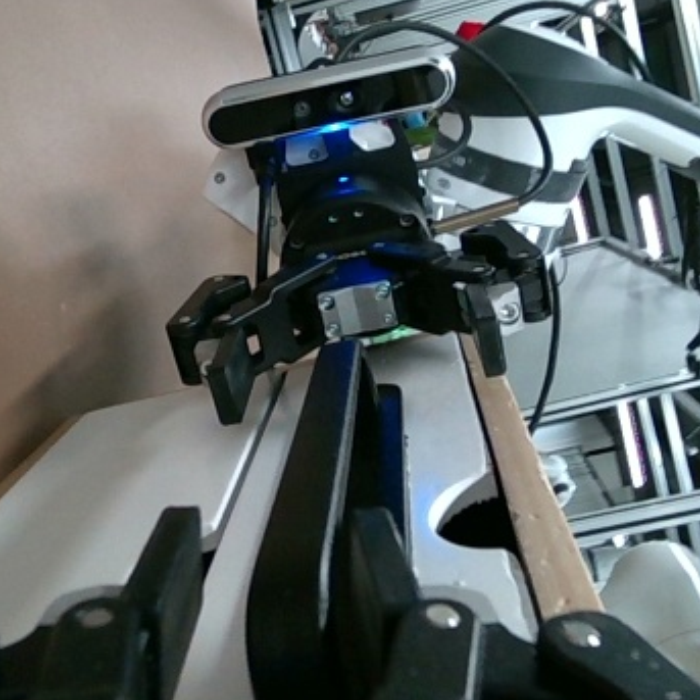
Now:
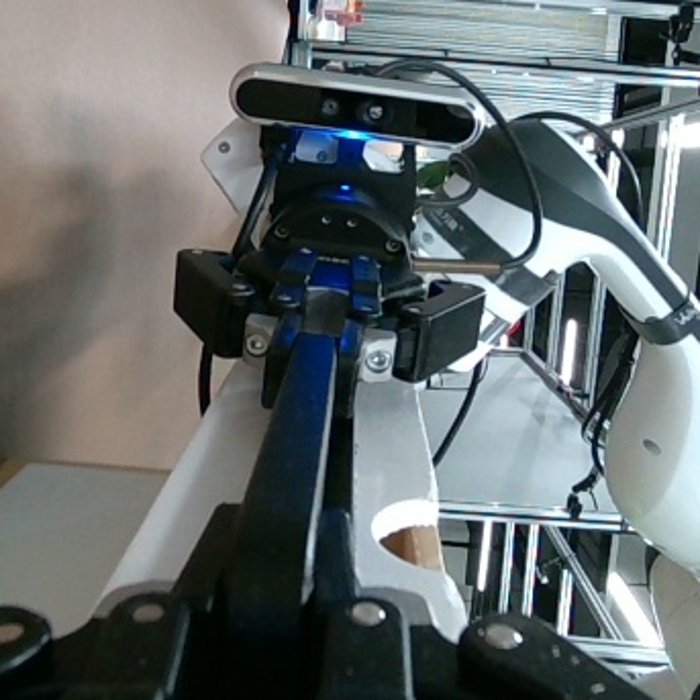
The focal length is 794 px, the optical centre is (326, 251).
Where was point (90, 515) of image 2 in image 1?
[150, 432]
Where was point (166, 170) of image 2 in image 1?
[160, 134]
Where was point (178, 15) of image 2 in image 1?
out of view
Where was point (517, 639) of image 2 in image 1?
on the gripper
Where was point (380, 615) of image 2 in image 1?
on the gripper
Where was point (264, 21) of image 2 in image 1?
out of view
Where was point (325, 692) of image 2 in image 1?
on the gripper
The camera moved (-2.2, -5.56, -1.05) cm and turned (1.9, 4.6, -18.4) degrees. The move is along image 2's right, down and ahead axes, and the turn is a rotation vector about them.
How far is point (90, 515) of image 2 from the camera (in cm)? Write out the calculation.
Same point in image 1: (150, 432)
Lens distortion: small
Corrected for the turn = (150, 432) rotated by (-1.9, -4.6, 18.4) degrees = (27, 387)
Shift in y = 387 - 515 = -128 px
Pixels from centre = 387 - 251 = 136 px
Depth = (focal length * move down - pixels from centre * move ahead) / shift = (794 * (-5.56) - 136 * (-1.05)) / (-128) = (-4414.64 - (-142.8)) / (-128) = -4271.84 / (-128) = 33.4 cm
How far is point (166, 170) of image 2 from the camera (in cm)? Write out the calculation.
Same point in image 1: (160, 134)
Lens distortion: small
Corrected for the turn = (160, 134) rotated by (-1.9, -4.6, 18.4) degrees = (137, 101)
Shift in y = 101 - 170 = -69 px
Pixels from centre = 101 - 251 = -150 px
Depth = (focal length * move down - pixels from centre * move ahead) / shift = (794 * (-5.56) - (-150) * (-1.05)) / (-69) = (-4414.64 - 157.5) / (-69) = -4572.14 / (-69) = 66.3 cm
